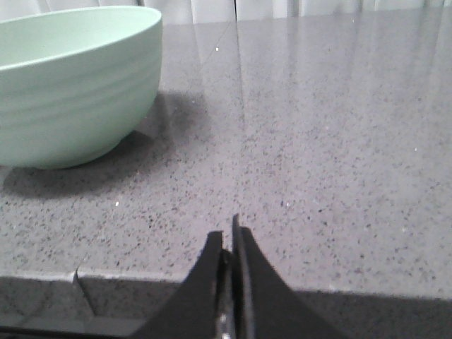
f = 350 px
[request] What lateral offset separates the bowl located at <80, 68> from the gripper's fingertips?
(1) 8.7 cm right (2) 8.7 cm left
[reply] 2
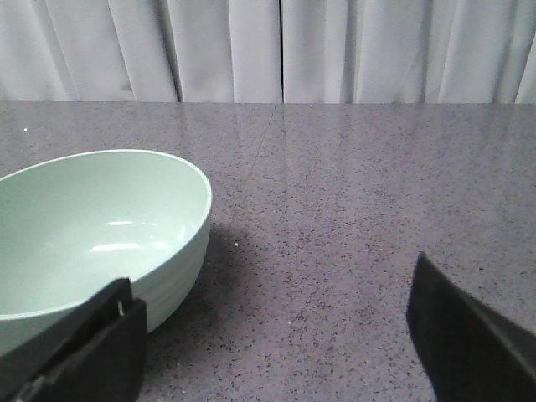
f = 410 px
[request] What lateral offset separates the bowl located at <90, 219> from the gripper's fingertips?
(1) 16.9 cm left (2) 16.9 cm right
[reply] 1
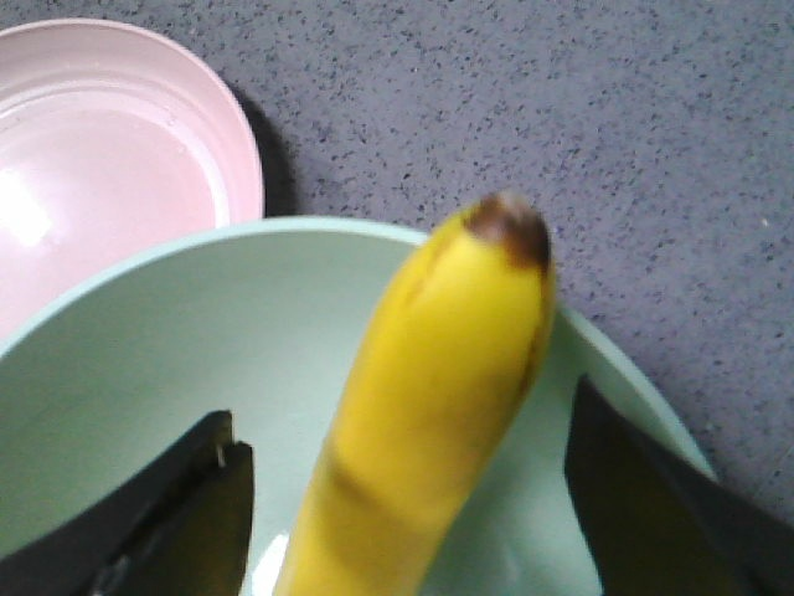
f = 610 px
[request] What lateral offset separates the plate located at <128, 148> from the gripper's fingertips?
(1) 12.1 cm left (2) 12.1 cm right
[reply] 1
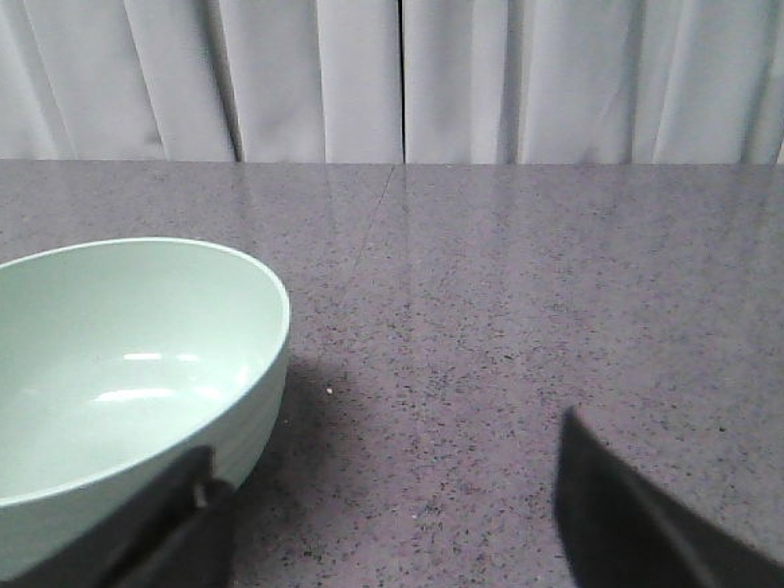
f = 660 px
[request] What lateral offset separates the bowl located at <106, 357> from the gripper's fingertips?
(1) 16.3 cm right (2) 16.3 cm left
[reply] 2
